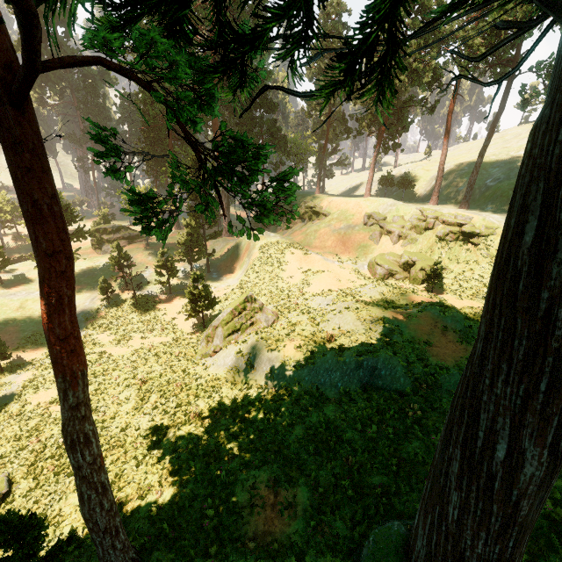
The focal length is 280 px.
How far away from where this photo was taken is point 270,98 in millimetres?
49094

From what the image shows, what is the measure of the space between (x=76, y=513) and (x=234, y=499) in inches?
247

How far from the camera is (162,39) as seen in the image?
3709mm

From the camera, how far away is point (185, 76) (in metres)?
4.17

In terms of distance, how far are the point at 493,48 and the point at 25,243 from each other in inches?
2807

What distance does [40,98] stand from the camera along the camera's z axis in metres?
67.1

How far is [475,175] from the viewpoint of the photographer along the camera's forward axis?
127ft

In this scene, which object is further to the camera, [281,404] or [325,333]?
[325,333]

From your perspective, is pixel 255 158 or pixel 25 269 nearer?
pixel 255 158

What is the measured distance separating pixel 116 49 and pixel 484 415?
25.2 feet

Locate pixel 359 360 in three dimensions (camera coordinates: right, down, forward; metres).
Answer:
(3.98, 4.02, 14.23)

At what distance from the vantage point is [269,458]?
11352 mm

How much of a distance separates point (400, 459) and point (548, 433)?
7.67 m

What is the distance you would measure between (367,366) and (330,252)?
2672 cm

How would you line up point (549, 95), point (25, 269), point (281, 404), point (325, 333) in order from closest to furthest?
point (549, 95) → point (281, 404) → point (325, 333) → point (25, 269)

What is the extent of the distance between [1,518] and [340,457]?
10337mm

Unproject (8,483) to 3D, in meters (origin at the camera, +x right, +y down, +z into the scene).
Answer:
(-11.69, 8.68, 12.05)

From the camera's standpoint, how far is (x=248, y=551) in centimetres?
842

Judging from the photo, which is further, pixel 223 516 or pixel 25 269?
pixel 25 269

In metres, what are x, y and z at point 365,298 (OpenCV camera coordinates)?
(6.99, 1.41, 23.17)

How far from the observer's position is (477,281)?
29.6 metres

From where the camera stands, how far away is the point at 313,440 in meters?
12.1

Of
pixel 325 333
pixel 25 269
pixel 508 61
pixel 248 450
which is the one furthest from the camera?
pixel 25 269
